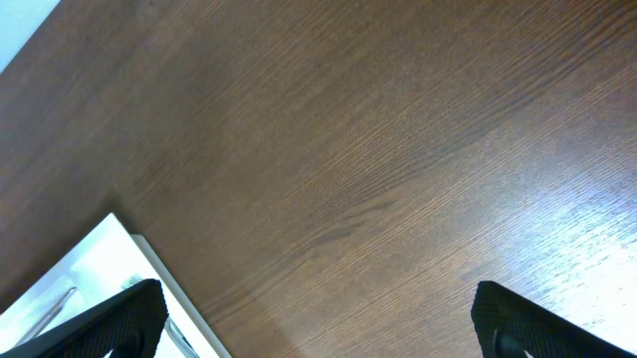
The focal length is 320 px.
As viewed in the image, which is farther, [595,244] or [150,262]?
[150,262]

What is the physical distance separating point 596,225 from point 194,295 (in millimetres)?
416

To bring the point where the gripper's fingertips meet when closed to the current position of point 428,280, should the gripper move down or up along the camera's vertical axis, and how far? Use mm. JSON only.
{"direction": "down", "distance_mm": 68}

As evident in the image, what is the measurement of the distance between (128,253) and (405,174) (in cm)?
29.6

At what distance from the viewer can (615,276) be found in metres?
0.29

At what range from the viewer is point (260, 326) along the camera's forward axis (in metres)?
0.36

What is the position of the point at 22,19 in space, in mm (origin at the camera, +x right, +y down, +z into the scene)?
(-340, -184, 372)

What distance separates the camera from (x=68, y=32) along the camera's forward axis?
381 mm

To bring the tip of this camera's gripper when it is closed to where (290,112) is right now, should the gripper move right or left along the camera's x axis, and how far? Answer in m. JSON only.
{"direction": "left", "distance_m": 0.026}

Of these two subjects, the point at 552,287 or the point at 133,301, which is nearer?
the point at 133,301

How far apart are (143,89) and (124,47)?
0.05 metres

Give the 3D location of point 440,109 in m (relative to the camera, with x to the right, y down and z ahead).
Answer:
(0.119, -0.065, 0.306)

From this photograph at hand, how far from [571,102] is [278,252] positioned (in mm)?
313

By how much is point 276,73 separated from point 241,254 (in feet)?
0.66

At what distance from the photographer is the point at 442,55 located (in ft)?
0.99

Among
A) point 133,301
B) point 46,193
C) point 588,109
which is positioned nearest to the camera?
point 133,301

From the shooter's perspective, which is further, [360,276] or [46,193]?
[46,193]

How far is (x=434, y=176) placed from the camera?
313 millimetres

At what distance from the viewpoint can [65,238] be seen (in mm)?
407

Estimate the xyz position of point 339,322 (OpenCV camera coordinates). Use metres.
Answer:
(0.026, 0.155, 0.344)

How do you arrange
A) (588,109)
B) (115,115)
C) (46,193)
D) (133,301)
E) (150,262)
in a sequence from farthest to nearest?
(46,193), (115,115), (150,262), (588,109), (133,301)

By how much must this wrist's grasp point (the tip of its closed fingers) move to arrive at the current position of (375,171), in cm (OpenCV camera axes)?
(6.0, -4.1, 22.9)

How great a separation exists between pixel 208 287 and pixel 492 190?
0.32 meters

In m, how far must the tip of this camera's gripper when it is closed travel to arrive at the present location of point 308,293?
0.27

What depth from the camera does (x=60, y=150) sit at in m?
0.40

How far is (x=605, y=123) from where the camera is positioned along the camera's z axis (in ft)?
0.92

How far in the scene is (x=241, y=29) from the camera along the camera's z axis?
1.110ft
